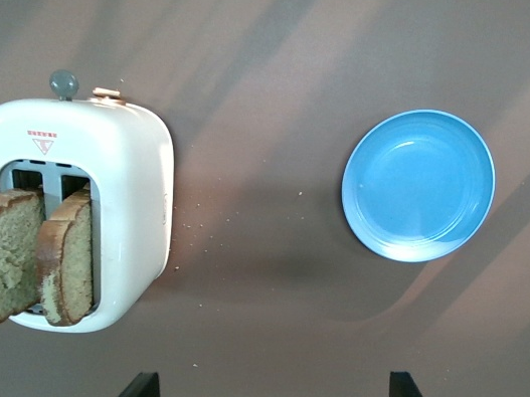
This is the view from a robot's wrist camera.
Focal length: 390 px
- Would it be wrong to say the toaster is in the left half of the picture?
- No.
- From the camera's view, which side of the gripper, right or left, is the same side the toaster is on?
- Left.
